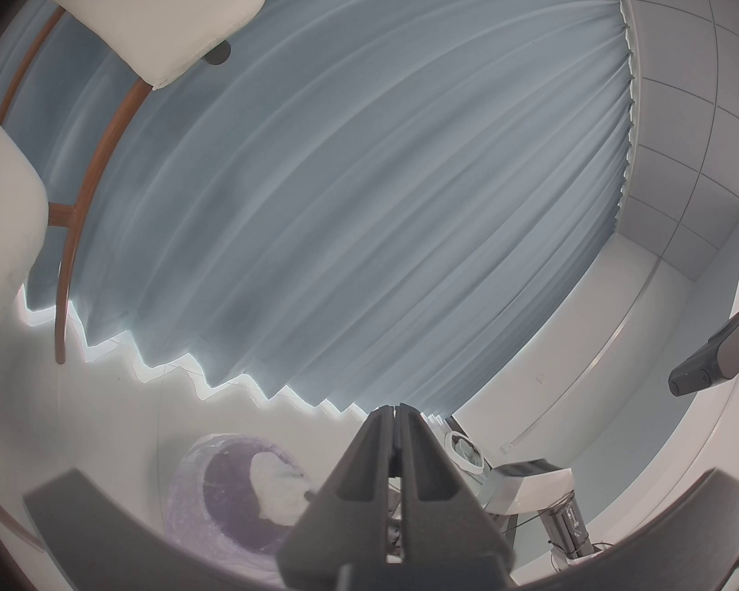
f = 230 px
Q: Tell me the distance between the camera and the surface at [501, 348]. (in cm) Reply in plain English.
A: Looks like 148 cm.
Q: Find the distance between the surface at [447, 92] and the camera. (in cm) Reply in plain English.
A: It's roughly 44 cm from the lens.
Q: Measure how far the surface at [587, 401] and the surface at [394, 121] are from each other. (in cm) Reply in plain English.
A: Around 231 cm.
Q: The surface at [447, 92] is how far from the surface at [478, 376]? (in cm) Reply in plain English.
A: 175 cm or so.
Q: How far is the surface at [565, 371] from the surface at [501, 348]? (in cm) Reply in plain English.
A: About 75 cm.
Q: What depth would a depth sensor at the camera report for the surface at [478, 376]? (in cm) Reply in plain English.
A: Depth: 160 cm.
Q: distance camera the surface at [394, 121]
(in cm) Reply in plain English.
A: Its depth is about 46 cm.
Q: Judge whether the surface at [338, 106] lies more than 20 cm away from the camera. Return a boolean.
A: true
